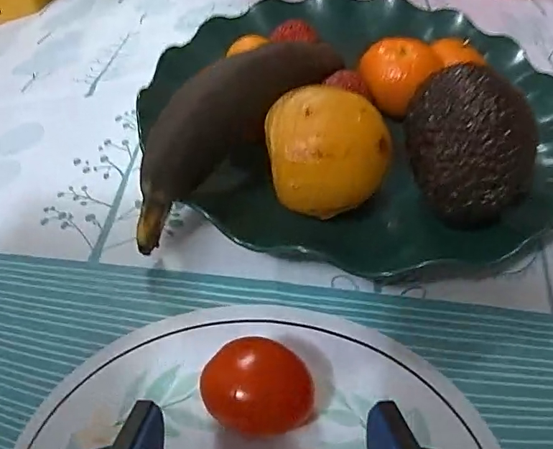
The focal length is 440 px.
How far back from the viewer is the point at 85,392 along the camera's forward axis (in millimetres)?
153

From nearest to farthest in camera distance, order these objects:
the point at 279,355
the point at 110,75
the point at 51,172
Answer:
1. the point at 279,355
2. the point at 51,172
3. the point at 110,75

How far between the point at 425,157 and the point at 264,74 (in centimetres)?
7.3

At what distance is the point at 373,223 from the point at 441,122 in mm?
52

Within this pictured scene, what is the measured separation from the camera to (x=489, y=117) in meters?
0.153

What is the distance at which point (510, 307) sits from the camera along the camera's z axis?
16.3 centimetres

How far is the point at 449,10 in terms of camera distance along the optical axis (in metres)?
0.274

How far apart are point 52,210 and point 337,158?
15.5 centimetres

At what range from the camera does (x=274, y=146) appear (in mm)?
166

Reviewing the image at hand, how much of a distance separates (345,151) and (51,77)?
275 millimetres

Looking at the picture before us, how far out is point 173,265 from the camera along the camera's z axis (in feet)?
0.613

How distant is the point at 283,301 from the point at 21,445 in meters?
0.125

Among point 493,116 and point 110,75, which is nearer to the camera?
point 493,116

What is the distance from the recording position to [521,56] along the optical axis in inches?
9.49

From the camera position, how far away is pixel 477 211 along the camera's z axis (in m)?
0.160

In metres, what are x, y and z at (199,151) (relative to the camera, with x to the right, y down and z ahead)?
(-0.029, -0.028, 0.162)

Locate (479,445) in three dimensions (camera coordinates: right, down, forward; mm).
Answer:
(74, 76, 131)

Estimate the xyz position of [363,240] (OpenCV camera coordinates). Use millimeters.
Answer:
(35, 6, 175)

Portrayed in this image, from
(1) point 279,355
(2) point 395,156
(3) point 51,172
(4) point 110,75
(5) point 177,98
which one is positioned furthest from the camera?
(4) point 110,75

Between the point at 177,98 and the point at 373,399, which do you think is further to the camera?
the point at 177,98

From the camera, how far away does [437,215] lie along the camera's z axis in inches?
7.01

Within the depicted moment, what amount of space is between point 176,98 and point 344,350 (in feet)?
0.385

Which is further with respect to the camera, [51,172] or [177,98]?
[51,172]
